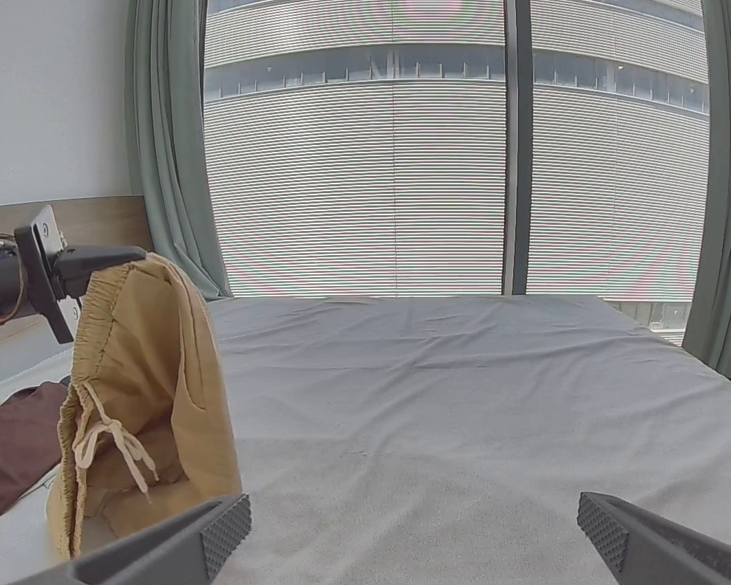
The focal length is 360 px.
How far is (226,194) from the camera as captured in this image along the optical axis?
5.092ft

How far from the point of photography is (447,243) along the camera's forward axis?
1543mm

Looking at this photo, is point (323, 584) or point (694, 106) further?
point (694, 106)

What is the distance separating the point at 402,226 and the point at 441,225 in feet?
0.554

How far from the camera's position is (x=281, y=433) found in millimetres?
582

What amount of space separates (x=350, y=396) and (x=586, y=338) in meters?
0.705

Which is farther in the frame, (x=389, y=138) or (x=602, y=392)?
(x=389, y=138)

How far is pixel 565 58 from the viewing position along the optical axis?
1203mm

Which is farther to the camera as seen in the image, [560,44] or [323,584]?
[560,44]

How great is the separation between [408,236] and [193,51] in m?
1.253

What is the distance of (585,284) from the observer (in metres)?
1.389

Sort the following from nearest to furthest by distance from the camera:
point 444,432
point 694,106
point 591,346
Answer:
point 444,432
point 591,346
point 694,106

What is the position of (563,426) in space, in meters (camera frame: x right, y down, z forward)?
(0.338, 0.229, 0.528)

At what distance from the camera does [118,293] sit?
0.863ft

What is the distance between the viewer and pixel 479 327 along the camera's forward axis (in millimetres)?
1045

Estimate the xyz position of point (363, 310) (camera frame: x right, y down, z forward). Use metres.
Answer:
(-0.007, 0.063, 1.286)

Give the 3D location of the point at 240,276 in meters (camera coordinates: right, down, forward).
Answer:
(-0.578, -0.077, 1.630)

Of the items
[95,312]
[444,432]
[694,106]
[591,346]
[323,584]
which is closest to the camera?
[95,312]

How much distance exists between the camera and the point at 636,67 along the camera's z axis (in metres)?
1.148

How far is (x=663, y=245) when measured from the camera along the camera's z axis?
4.217 feet

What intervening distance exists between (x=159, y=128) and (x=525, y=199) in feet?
5.085

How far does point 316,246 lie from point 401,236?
1.235 feet

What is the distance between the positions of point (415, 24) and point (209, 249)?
1324mm
